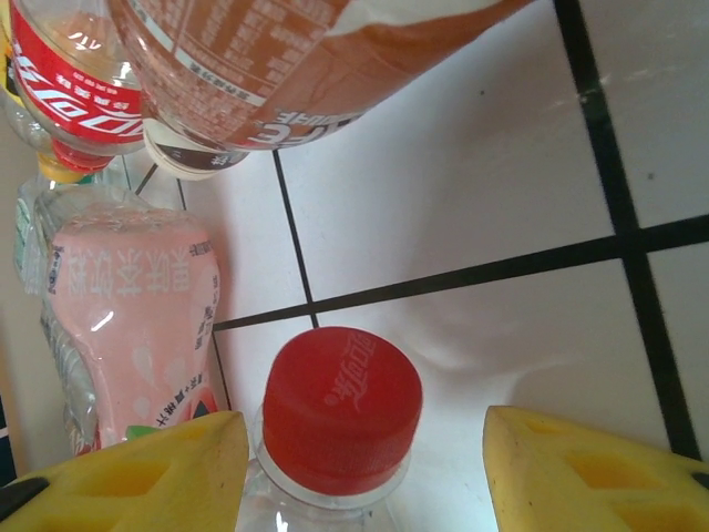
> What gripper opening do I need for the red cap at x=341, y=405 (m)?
Around 0.028 m across.
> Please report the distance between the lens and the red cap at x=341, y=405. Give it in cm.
Approximately 7.3 cm.
